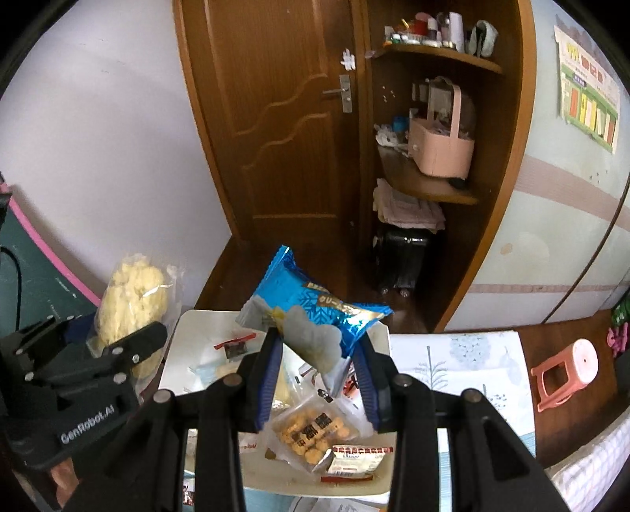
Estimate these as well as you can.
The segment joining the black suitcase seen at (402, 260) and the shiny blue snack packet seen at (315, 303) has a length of 40.2 inches.
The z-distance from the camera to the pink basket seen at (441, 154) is 23.5 inches.
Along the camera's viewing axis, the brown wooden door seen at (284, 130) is 41.2 inches out.
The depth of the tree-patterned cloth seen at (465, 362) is 12.8 inches.
